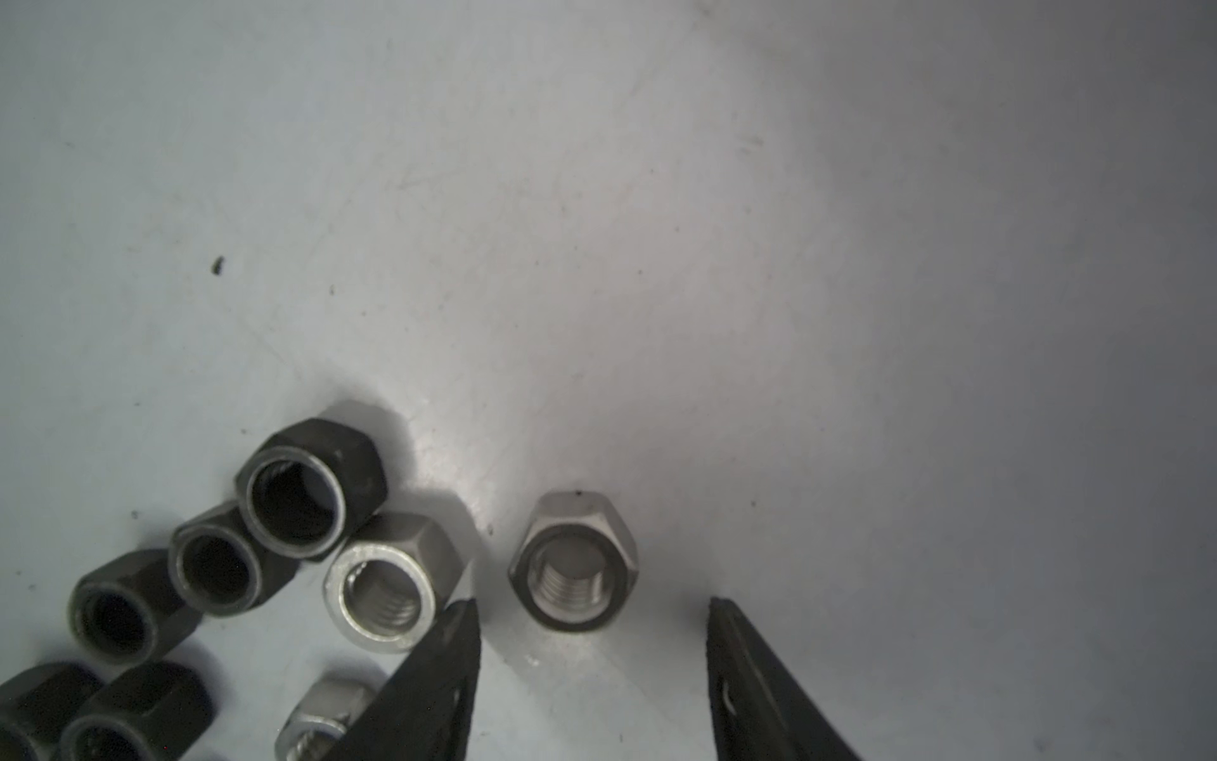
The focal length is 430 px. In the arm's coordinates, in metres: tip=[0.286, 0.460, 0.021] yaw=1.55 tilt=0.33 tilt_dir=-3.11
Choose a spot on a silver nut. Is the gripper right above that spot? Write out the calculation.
Silver nut: at (572, 572)
Where the gripper would land: (598, 623)
Offset right in the picture ≈ -0.005 m
Offset up in the picture ≈ 0.011 m
Picture right, in the arm's axes = (cos(yaw), sin(yaw)) = (cos(1.55), sin(1.55)) = (0.021, 1.000)
Picture up, in the arm's axes = (-sin(yaw), cos(yaw)) = (-1.000, 0.021)
Move = offset right × picture right + offset up × picture up = -0.005 × (0.021, 1.000) + 0.011 × (-1.000, 0.021) = (-0.011, -0.005) m
Goal = tip + move = (0.286, 0.460) + (-0.011, -0.005) = (0.275, 0.455) m
Length of the move = √((-0.011)² + (-0.005)²) = 0.012 m
Lined up (within 0.02 m)? 0.012 < 0.02, so yes
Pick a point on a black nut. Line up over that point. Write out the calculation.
Black nut: at (289, 487)
Where the gripper would land: (598, 623)
Offset right in the picture ≈ -0.066 m
Offset up in the picture ≈ 0.029 m
Picture right, in the arm's axes = (cos(yaw), sin(yaw)) = (cos(1.55), sin(1.55)) = (0.021, 1.000)
Picture up, in the arm's axes = (-sin(yaw), cos(yaw)) = (-1.000, 0.021)
Move = offset right × picture right + offset up × picture up = -0.066 × (0.021, 1.000) + 0.029 × (-1.000, 0.021) = (-0.030, -0.065) m
Goal = tip + move = (0.286, 0.460) + (-0.030, -0.065) = (0.256, 0.395) m
Length of the move = √((-0.030)² + (-0.065)²) = 0.072 m
Lined up before the move (within 0.02 m)? 0.072 ≥ 0.02, so no
